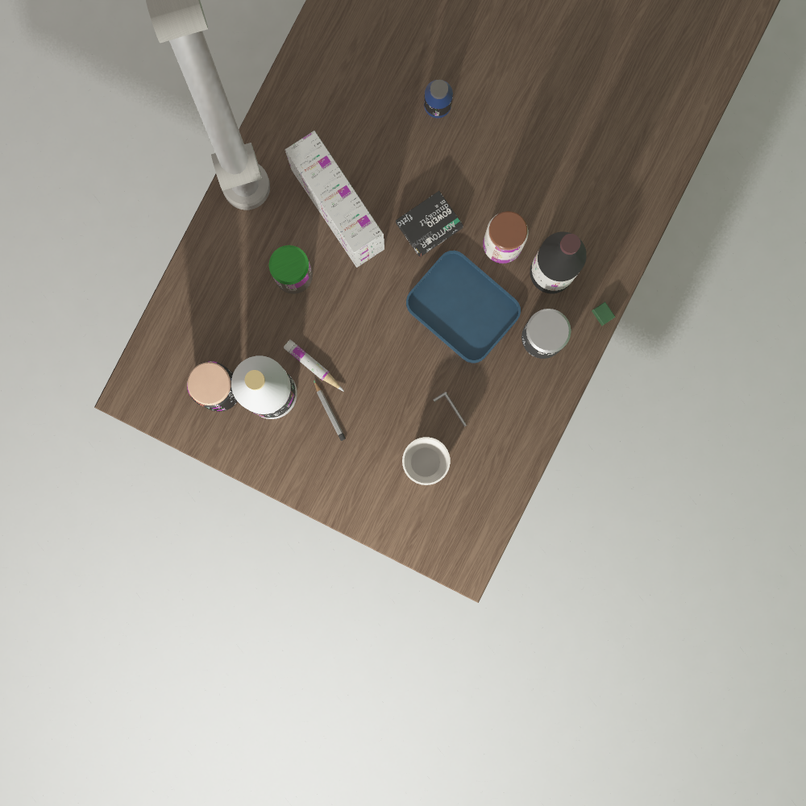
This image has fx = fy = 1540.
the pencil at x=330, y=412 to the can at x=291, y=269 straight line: 0.3 m
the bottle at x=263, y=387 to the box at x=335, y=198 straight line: 0.4 m
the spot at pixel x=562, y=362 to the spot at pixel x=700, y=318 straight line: 0.7 m
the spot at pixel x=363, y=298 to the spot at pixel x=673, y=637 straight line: 1.1 m
